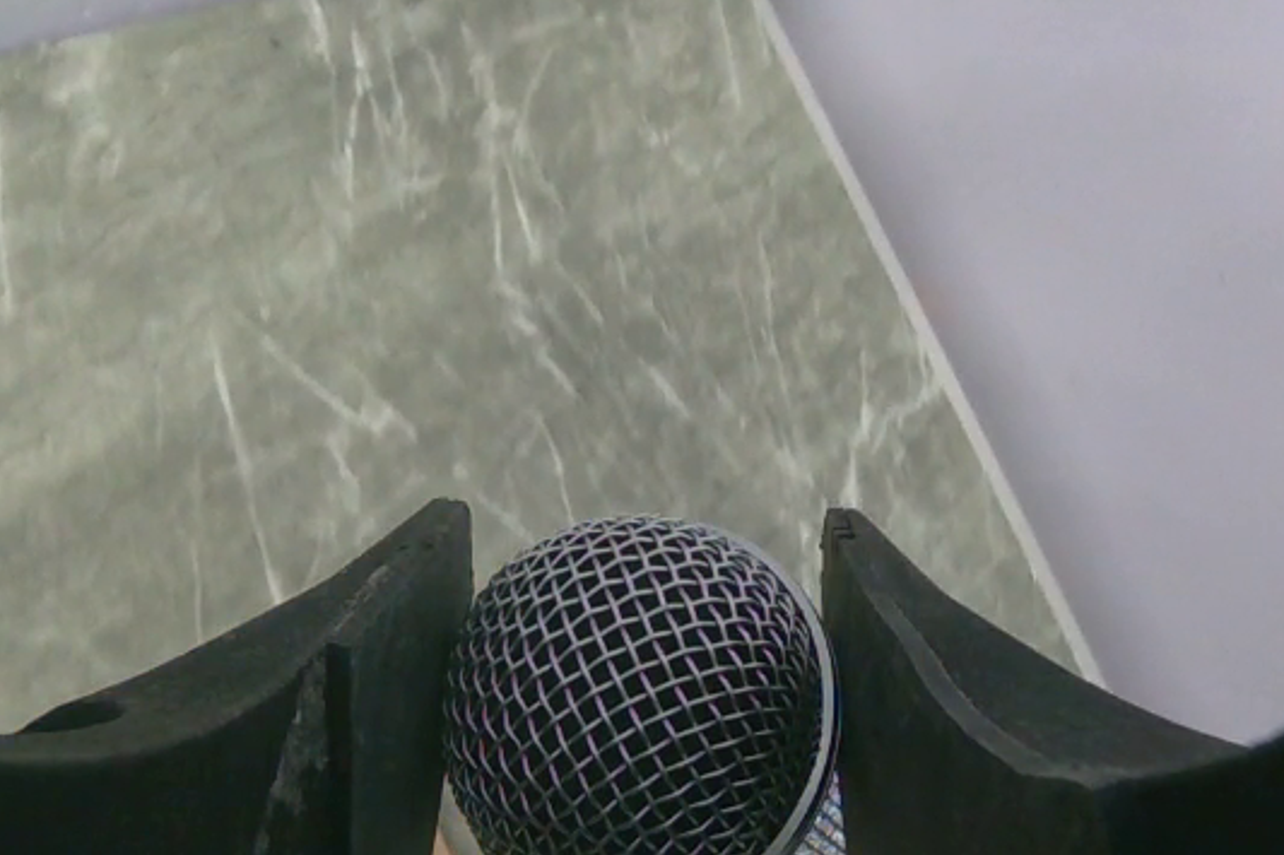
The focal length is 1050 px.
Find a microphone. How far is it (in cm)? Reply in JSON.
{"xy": [637, 697], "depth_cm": 11.2}
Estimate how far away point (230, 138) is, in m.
0.326
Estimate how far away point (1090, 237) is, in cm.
37.9
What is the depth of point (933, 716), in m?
0.079
